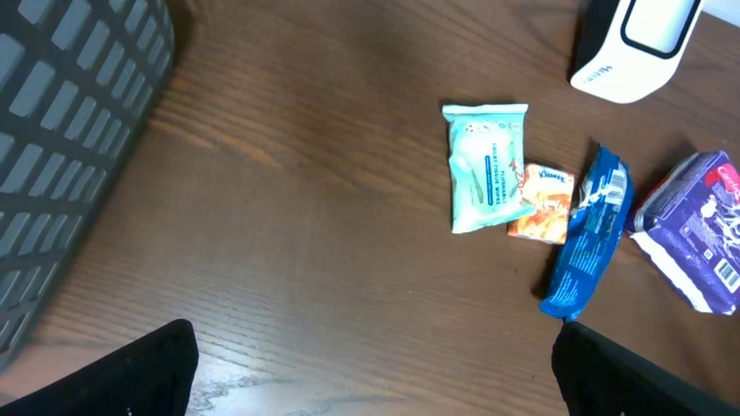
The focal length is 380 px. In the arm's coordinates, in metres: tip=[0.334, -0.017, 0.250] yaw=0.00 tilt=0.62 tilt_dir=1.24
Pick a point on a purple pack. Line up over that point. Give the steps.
Purple pack: pixel (682, 225)
Where the gripper would land: (306, 277)
Gap right in the picture: about 0.368 m
Gap up in the picture: about 0.055 m
Picture right, in the arm's axes = (cos(yaw), sin(yaw)) = (cos(0.00), sin(0.00)) = (1.000, 0.000)
Picture up, in the arm's axes = (-sin(yaw), cos(yaw)) = (0.000, 1.000)
Move = gap right * picture right + gap up * picture up = 0.368 * (1.000, 0.000) + 0.055 * (0.000, 1.000) = (0.368, 0.055) m
Target = tip + move = (0.334, -0.017) + (0.368, 0.055) = (0.702, 0.038) m
Distance to move = sqrt(0.368^2 + 0.055^2) = 0.372 m
Lined up already (within 0.02 m)? 0.372 >= 0.02, so no
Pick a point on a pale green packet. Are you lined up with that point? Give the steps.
Pale green packet: pixel (487, 126)
Where the gripper would land: (306, 277)
Gap right in the picture: about 0.169 m
Gap up in the picture: about 0.150 m
Picture right, in the arm's axes = (cos(yaw), sin(yaw)) = (cos(0.00), sin(0.00)) = (1.000, 0.000)
Picture up, in the arm's axes = (-sin(yaw), cos(yaw)) = (0.000, 1.000)
Move = gap right * picture right + gap up * picture up = 0.169 * (1.000, 0.000) + 0.150 * (0.000, 1.000) = (0.169, 0.150) m
Target = tip + move = (0.334, -0.017) + (0.169, 0.150) = (0.503, 0.133) m
Distance to move = sqrt(0.169^2 + 0.150^2) = 0.226 m
Lined up (within 0.02 m)? 0.226 >= 0.02, so no
